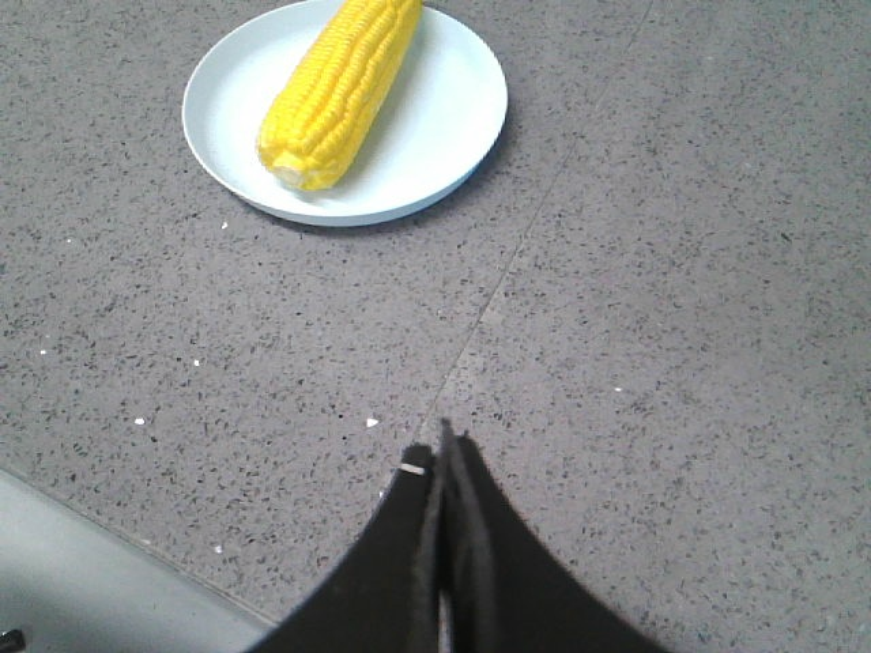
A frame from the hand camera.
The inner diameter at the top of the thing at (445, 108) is 17.5 cm.
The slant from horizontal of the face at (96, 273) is 0 deg.
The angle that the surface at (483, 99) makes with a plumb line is 57 deg.
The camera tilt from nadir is 31 deg.
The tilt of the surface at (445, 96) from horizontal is 10 deg.
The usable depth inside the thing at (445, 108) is 1.7 cm.
